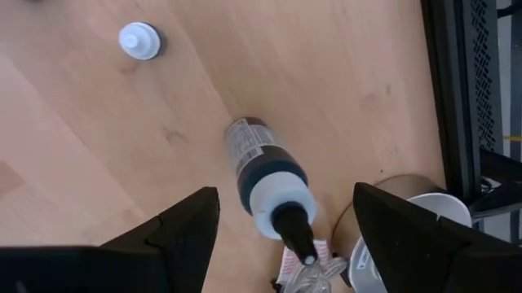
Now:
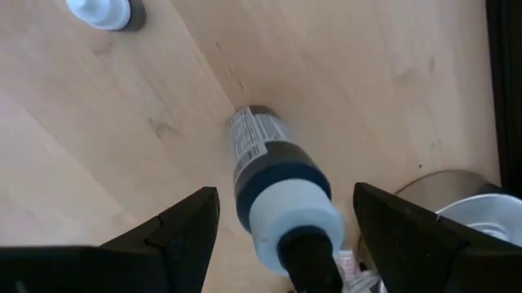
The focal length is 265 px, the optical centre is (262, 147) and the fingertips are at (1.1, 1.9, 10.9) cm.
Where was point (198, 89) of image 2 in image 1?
[204, 103]
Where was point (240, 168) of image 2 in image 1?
[242, 164]
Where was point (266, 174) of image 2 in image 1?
[261, 169]
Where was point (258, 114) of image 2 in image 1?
[252, 124]
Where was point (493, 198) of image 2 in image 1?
[436, 196]
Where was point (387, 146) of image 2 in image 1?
[354, 154]
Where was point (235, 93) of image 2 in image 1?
[233, 107]
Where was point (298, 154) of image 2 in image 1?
[285, 155]
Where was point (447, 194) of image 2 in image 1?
[402, 193]
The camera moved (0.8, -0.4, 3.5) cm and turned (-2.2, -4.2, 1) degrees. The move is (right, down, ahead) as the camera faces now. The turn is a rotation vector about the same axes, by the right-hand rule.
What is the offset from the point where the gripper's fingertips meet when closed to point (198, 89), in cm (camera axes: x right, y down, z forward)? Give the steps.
Match in image 1: (204, 103)
Lens distortion: small
With the camera's turn undone = (204, 103) rotated by (2.2, 4.2, -1) degrees = (223, 94)
Parallax in x = 223 - 198 = 25 px
Pixels from centre = 223 - 262 = -39 px
Depth = (focal length * move right - pixels from centre * move ahead) / parallax = (265 * 0.8 - (-39) * 3.5) / 25 = (212 - (-136.5)) / 25 = 348.5 / 25 = 13.9 cm
Right of the camera = (x - centre x) * depth / focal length = (198 - 262) * 13.9 / 265 = -3.4 cm
Down from the camera = (y - centre y) * depth / focal length = (89 - 147) * 13.9 / 265 = -3.0 cm
From the fingertips = (right, down, depth) - fingertips = (-3.4, -3.0, 13.9) - (1.1, 1.9, 10.9) = (-4.5, -4.9, 3.0) cm
Would the fingertips close on that exact spot? no
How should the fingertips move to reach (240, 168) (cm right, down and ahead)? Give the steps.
Match in image 1: (242, 164)
Lens distortion: small
With the camera's turn undone = (242, 164) rotated by (2.2, 4.2, -1) degrees = (262, 154)
Parallax in x = 262 - 240 = 22 px
Pixels from centre = 262 - 262 = 0 px
Depth = (focal length * move right - pixels from centre * move ahead) / parallax = (265 * 0.8 - 0 * 3.5) / 22 = (212 - 0) / 22 = 212 / 22 = 9.6 cm
Right of the camera = (x - centre x) * depth / focal length = (240 - 262) * 9.6 / 265 = -0.8 cm
Down from the camera = (y - centre y) * depth / focal length = (168 - 147) * 9.6 / 265 = 0.8 cm
From the fingertips = (right, down, depth) - fingertips = (-0.8, 0.8, 9.6) - (1.1, 1.9, 10.9) = (-1.9, -1.1, -1.3) cm
Would the fingertips close on that exact spot? maybe
